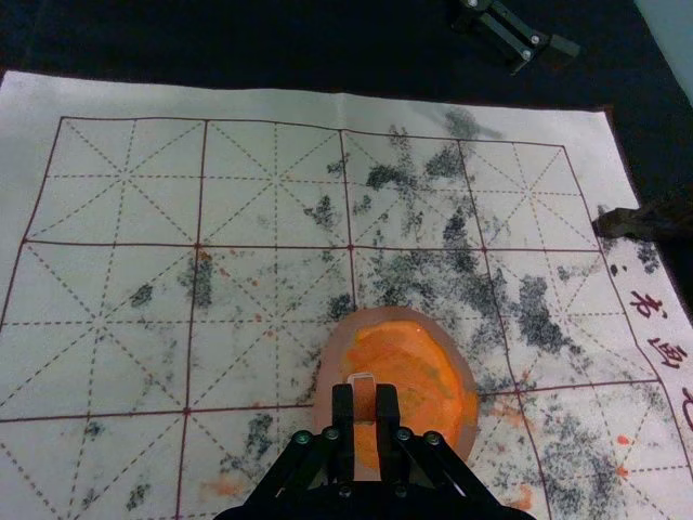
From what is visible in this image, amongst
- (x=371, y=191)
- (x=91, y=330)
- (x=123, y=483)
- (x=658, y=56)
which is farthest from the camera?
(x=658, y=56)

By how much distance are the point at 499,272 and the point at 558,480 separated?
13.2 centimetres

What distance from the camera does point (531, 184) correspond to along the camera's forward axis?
339 mm

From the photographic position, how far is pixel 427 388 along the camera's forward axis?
0.243m

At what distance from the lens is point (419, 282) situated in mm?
286

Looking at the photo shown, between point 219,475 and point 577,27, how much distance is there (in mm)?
518

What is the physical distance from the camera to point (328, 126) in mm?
326

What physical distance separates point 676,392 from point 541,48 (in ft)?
0.764

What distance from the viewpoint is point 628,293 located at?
1.017ft

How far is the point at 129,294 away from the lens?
0.817ft

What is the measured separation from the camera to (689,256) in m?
0.333

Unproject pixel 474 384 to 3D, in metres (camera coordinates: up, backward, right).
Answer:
(-0.072, -0.246, 0.076)

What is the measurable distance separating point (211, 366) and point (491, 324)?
7.00 inches

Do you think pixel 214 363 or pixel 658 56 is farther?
pixel 658 56

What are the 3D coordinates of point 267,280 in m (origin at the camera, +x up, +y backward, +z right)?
(-0.013, -0.268, -0.047)

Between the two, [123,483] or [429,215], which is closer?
[123,483]

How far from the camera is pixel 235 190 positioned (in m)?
0.289

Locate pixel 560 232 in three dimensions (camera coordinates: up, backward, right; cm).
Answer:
(2.1, -32.4, 16.5)

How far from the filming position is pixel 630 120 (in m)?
0.390

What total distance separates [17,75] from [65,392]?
23.1 cm

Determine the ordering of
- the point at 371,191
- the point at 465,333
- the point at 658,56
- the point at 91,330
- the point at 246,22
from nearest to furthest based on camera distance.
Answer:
1. the point at 91,330
2. the point at 465,333
3. the point at 371,191
4. the point at 246,22
5. the point at 658,56

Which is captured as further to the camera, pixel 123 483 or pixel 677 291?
pixel 677 291

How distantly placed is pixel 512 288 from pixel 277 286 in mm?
162
